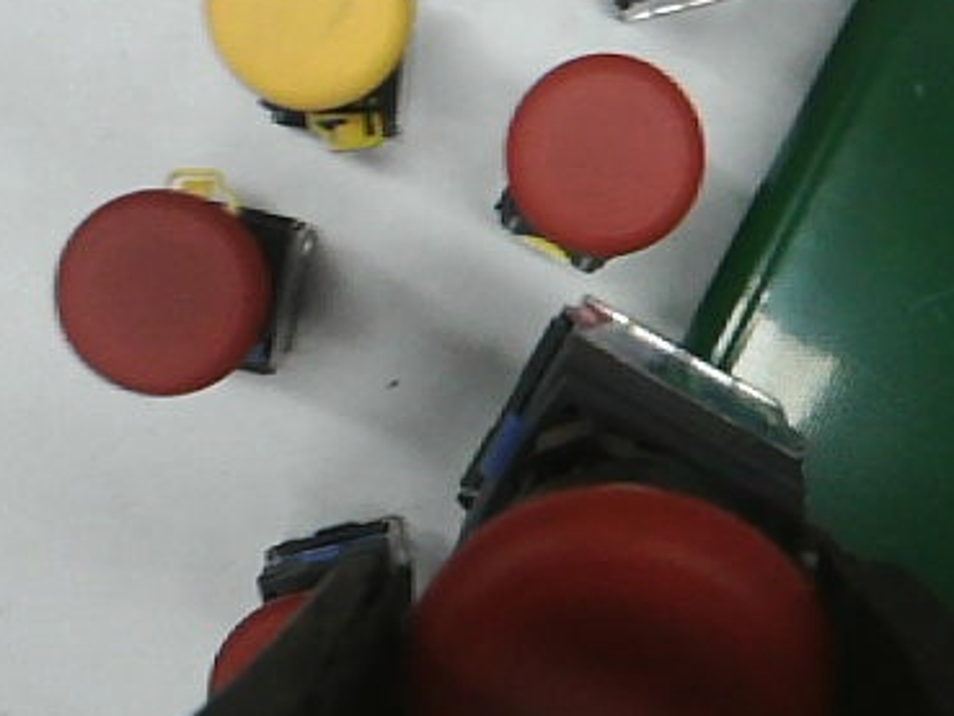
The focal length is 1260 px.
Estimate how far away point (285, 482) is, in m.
0.316
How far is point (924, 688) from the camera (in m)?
0.093
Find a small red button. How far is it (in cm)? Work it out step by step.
Pixel: (603, 143)
Edge pixels: (590, 55), (619, 255)
Span in the image = √((619 − 590)² + (255 − 55)²) = 202 px
Real span ≈ 3.8 cm
Distance = focal length × real span / span in the image = 1260 × 3.8 / 202 = 23.7 cm
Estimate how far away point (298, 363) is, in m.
0.314
